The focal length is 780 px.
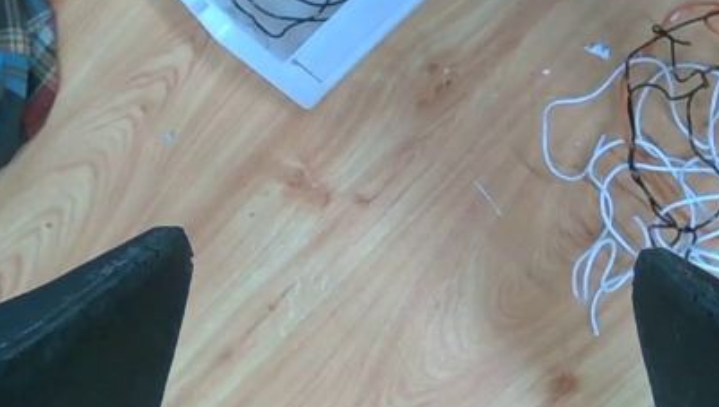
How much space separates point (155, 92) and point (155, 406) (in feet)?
1.030

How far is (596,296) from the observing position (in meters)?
0.394

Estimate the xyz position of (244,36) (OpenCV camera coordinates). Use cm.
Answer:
(-5.0, -7.4, 34.1)

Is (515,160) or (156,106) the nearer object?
(515,160)

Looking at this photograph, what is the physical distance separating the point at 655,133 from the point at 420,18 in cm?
13.4

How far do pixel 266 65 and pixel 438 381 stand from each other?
0.187 m

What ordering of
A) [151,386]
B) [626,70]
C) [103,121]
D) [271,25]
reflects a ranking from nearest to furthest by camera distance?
[151,386] → [626,70] → [271,25] → [103,121]

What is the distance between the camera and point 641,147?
1.257 feet

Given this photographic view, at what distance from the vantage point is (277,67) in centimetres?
35.8

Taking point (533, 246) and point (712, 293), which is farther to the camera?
point (533, 246)

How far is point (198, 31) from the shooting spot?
0.421 meters

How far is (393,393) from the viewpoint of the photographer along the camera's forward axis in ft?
1.374

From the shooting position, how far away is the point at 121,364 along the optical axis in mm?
121

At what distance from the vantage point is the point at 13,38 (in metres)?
0.417

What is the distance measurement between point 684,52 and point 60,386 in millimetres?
353

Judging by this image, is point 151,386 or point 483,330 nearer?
point 151,386

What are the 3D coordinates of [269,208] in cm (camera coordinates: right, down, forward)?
(-4.7, 0.2, 42.2)

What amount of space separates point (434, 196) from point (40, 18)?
9.21 inches

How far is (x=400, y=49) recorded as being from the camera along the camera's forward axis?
0.401 metres

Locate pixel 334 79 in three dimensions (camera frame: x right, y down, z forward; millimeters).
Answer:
(-12, -61, 378)

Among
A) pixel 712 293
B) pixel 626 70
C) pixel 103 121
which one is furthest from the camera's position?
pixel 103 121

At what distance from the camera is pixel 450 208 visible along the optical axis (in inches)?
15.91

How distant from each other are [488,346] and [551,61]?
0.152m
